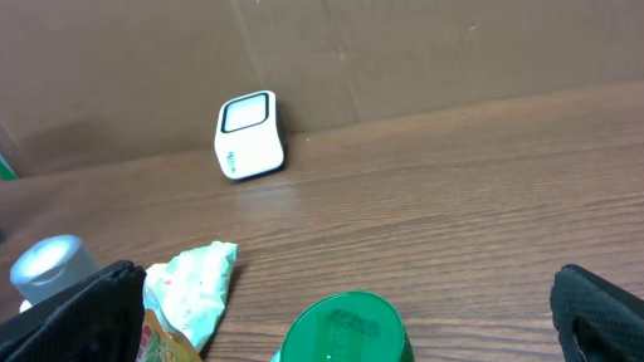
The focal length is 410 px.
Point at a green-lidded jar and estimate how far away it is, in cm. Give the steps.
Pixel: (349, 329)
Edge pixels: (292, 326), (403, 326)
Apparent size = 403 − 292 = 111 px
True size ≈ 6.0 cm
Depth = focal length × true size / apparent size = 410 × 6.0 / 111 = 22.2 cm
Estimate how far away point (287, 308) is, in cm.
34.4
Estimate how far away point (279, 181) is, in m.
0.553
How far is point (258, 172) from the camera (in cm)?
57.1
